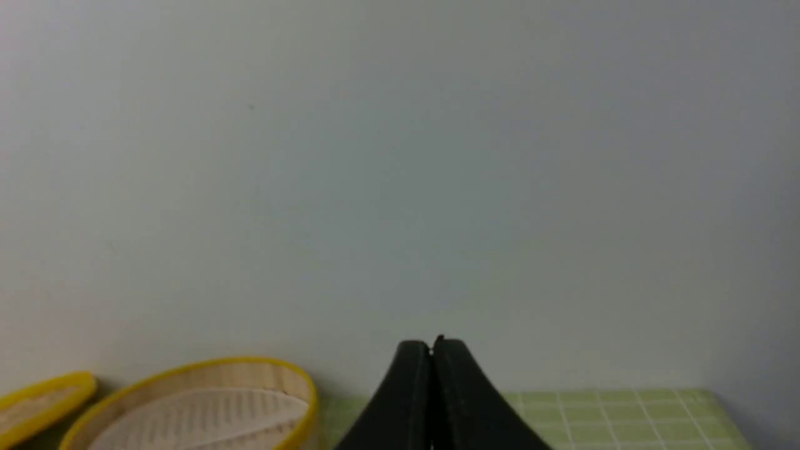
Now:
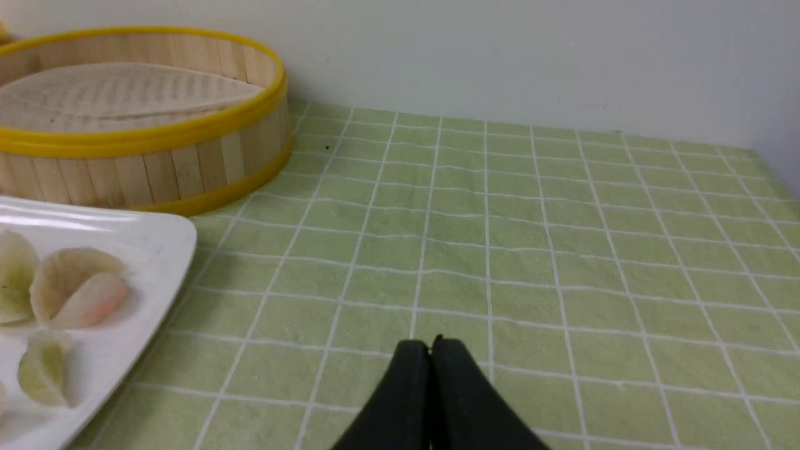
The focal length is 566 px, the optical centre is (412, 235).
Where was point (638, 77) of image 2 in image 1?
[594, 344]
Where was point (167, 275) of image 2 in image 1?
out of view
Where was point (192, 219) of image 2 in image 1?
out of view
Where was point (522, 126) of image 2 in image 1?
[512, 392]
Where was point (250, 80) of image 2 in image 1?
[286, 390]
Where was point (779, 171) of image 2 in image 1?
[734, 401]
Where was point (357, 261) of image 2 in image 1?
out of view
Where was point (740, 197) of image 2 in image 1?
[697, 445]
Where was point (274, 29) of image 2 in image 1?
[302, 345]
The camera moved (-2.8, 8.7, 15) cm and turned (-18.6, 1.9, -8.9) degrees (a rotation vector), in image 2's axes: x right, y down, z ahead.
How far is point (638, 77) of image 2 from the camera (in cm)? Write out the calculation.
In image 1: (594, 344)
Lens distortion: small
Without the rotation = (594, 344) rotated by (18.6, -1.9, 8.9) degrees = (566, 184)
Disparity in y = 184 - 77 = 107 px
Pixels from centre = 184 - 235 = -51 px
Depth = (focal length * move down - pixels from centre * move ahead) / disparity = (566 * 8.7 - (-51) * 15) / 107 = (4924.2 - (-765)) / 107 = 5689.2 / 107 = 53.2 cm
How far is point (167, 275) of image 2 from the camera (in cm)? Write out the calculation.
In image 1: out of view, so can't triangulate
Depth ≈ 33.4 cm
